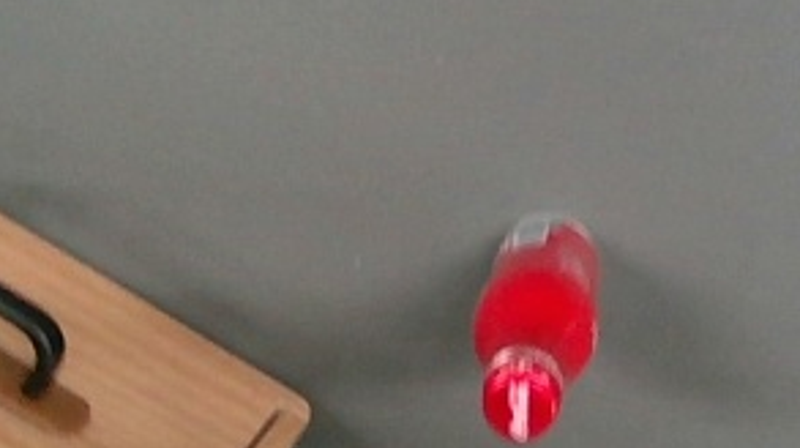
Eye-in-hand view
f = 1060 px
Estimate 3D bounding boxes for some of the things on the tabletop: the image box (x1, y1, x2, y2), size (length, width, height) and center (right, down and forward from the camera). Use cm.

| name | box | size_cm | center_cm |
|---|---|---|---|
| red bottle | [472, 216, 598, 443] | [4.9, 3.8, 18.6] | [6.1, 3.3, 44.7] |

